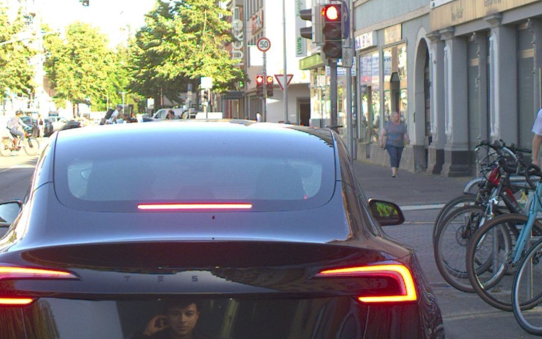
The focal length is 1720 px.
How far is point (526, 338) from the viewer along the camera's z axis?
37.1 ft

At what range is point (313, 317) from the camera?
5941 millimetres

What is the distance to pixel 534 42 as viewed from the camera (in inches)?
1277

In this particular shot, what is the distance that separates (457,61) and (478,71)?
5.90 feet

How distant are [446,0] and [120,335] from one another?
35123mm

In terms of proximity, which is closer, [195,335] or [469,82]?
[195,335]

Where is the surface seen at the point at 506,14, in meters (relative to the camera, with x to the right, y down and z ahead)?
(4.42, -2.90, 32.63)

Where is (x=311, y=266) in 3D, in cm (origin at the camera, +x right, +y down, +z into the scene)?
(14, 32, 582)

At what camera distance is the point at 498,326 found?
471 inches

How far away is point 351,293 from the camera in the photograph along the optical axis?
5880mm

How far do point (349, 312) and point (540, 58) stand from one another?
27204 mm

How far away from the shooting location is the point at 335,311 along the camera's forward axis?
5.78 meters

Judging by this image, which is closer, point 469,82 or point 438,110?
point 469,82

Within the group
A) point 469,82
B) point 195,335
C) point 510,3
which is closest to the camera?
point 195,335

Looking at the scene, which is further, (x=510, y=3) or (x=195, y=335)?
(x=510, y=3)

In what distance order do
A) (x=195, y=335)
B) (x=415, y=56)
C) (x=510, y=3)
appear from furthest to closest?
1. (x=415, y=56)
2. (x=510, y=3)
3. (x=195, y=335)

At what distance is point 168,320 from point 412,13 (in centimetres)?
4071

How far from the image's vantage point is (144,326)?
5760 mm

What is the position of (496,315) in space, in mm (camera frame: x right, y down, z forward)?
(1626, 1042, 12577)

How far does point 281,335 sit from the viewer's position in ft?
18.5

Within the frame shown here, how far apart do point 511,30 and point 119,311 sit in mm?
27733

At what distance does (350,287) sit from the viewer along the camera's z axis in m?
5.91

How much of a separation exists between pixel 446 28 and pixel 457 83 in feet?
6.26
